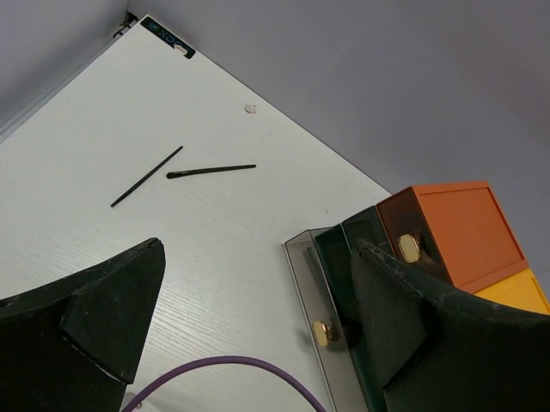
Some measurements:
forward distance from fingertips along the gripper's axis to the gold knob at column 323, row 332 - 10.2 cm
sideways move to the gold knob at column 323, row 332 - right by 9.0 cm
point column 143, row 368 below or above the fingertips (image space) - below
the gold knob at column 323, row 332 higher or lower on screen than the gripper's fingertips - lower
